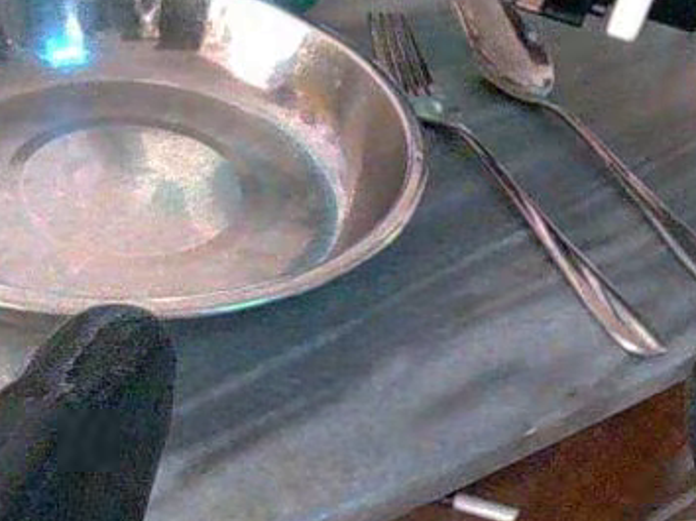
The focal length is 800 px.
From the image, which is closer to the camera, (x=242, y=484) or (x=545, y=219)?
(x=242, y=484)

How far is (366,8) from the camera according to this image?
1.107ft

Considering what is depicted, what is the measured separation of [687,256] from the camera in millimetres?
250

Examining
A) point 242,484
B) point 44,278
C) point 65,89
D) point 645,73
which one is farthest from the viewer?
point 645,73

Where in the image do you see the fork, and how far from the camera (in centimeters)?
(500, 175), 26.3 centimeters

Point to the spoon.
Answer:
[610, 168]

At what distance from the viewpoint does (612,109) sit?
0.316 m

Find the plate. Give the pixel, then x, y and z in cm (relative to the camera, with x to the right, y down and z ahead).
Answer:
[97, 140], at (-7.4, -3.5, 24.0)

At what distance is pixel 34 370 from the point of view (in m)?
0.080

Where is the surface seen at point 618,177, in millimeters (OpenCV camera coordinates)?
(94, -29, 277)

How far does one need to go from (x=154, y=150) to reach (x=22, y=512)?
0.624ft

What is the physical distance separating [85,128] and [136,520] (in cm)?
17.5

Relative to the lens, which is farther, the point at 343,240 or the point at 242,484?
the point at 343,240

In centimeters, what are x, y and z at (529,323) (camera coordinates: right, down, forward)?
(5.0, 1.8, 21.9)

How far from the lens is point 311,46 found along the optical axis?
26.2cm

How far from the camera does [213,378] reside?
187 millimetres

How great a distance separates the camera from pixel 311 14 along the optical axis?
321 millimetres

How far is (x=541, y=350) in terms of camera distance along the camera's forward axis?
0.212 metres

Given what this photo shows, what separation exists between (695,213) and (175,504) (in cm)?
20.0

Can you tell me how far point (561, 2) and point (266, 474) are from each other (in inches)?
7.17
